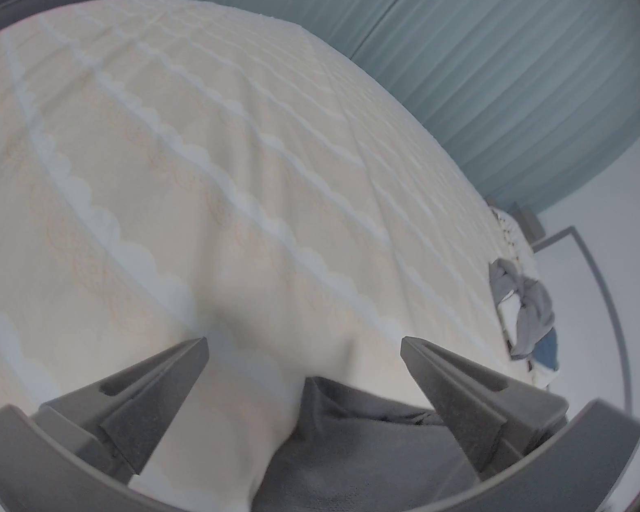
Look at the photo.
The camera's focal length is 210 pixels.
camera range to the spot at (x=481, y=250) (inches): 18.6
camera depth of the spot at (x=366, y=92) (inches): 20.7
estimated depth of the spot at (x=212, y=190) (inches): 4.9
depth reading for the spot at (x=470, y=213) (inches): 22.8
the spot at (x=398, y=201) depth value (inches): 10.8
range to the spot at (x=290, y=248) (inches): 5.6
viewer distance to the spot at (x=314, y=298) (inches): 5.4
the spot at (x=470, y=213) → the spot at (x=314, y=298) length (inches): 26.3
